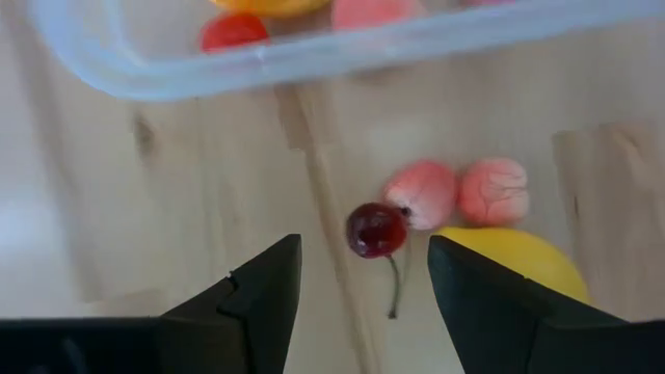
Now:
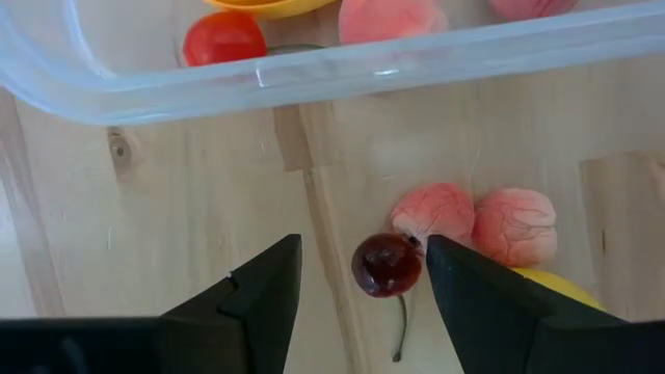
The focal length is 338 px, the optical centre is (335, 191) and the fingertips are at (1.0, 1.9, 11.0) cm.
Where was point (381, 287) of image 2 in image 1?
[371, 247]
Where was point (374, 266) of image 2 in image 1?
[364, 229]
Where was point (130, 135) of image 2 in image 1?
[153, 123]
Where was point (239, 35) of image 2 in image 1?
[247, 32]
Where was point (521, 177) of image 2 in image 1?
[498, 148]
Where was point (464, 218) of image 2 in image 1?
[449, 187]
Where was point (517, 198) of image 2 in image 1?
[494, 165]
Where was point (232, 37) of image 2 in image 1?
[241, 34]
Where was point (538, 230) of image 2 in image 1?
[512, 191]
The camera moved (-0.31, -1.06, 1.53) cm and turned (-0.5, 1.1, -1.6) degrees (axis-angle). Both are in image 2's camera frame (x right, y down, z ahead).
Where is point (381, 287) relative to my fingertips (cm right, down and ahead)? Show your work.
Match in image 1: (371, 247)
Lens distortion: small
Corrected for the turn = (371, 247) rotated by (0.5, -1.1, 1.6) degrees = (363, 245)
Parallax in y = 245 − 287 = -42 px
Pixels from centre = 245 − 191 = 54 px
Depth = (focal length × move down − pixels from centre × move ahead) ÷ parallax = (338 × (-1.06) − 54 × 1.53) ÷ (-42) = (-358.28 − 82.62) ÷ (-42) = -440.9 ÷ (-42) = 10.5 cm
Right of the camera = (x − centre x) × depth ÷ focal length = (381 − 335) × 10.5 ÷ 338 = 1.4 cm
Down from the camera = (y − centre y) × depth ÷ focal length = (287 − 191) × 10.5 ÷ 338 = 3.0 cm
Offset = (right, down, depth) − fingertips = (1.4, 3.0, 10.5) − (1.0, 1.9, 11.0) = (0.4, 1.1, -0.5) cm
Is that point where the fingertips would close? yes
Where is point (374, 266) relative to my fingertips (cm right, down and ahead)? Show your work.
Match in image 1: (364, 229)
Lens distortion: small
Corrected for the turn = (364, 229) rotated by (0.5, -1.1, 1.6) degrees = (356, 227)
Parallax in y = 227 − 266 = -39 px
Pixels from centre = 227 − 191 = 36 px
Depth = (focal length × move down − pixels from centre × move ahead) ÷ parallax = (338 × (-1.06) − 36 × 1.53) ÷ (-39) = (-358.28 − 55.08) ÷ (-39) = -413.36 ÷ (-39) = 10.6 cm
Right of the camera = (x − centre x) × depth ÷ focal length = (374 − 335) × 10.6 ÷ 338 = 1.2 cm
Down from the camera = (y − centre y) × depth ÷ focal length = (266 − 191) × 10.6 ÷ 338 = 2.4 cm
Offset = (right, down, depth) − fingertips = (1.2, 2.4, 10.6) − (1.0, 1.9, 11.0) = (0.2, 0.5, -0.4) cm
Is that point where the fingertips would close? yes
